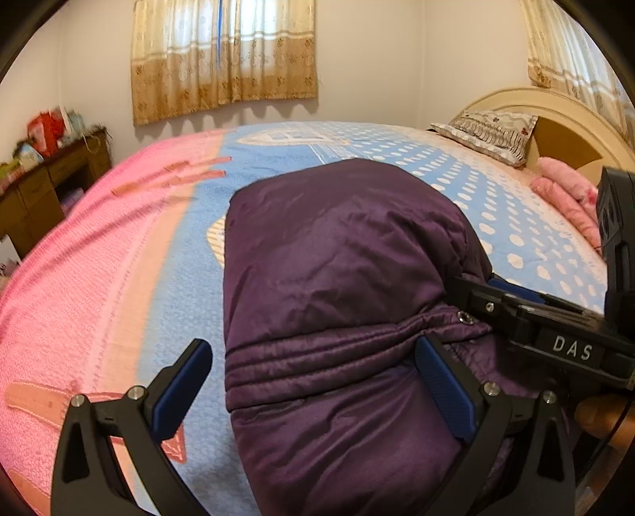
Determine whether the metal snap at (462, 316) or the patterned pillow at (490, 132) is closer to the camera. metal snap
distance camera the bed at (118, 258)
I need it in millimeters. Just the number. 252
What's nearer the camera in this picture, the purple padded jacket at (337, 278) or the surface at (318, 160)? purple padded jacket at (337, 278)
I wonder if the surface at (355, 66) is further away from the camera than the surface at (187, 221). yes
